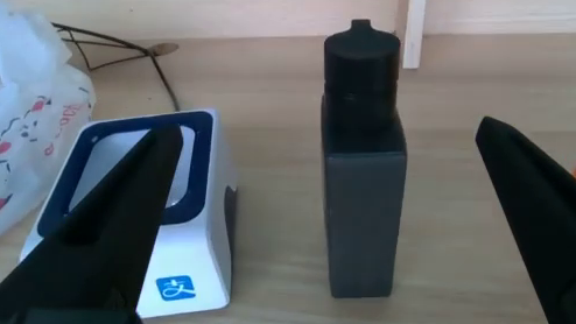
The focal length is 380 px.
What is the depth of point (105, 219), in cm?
8.2
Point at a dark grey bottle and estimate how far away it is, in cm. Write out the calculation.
Pixel: (364, 205)
Opposite edges: (323, 160), (406, 157)
Apparent size = sqrt((406 - 323)**2 + (160 - 157)**2) = 83 px
Actual size ~ 3.2 cm
Distance from the camera = focal length * actual size / apparent size = 380 * 3.2 / 83 = 14.7 cm
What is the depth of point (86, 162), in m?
0.23
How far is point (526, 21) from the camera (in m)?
0.45
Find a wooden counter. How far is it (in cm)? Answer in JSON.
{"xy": [492, 100], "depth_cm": 35.5}
